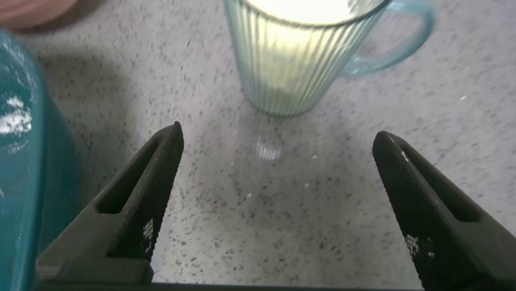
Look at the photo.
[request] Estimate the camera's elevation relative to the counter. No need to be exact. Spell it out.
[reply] nineteen centimetres
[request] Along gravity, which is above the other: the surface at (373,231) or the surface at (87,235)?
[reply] the surface at (87,235)
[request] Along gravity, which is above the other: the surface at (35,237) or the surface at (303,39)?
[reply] the surface at (303,39)
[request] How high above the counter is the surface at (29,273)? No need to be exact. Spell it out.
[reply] eight centimetres
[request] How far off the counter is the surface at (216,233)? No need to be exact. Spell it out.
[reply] zero centimetres
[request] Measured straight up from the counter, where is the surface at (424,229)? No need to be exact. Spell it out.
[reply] ten centimetres
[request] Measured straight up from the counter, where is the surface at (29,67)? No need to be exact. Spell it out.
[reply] eight centimetres
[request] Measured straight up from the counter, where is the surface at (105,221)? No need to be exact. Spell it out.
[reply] twelve centimetres
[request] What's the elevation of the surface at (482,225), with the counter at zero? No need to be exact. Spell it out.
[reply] twelve centimetres
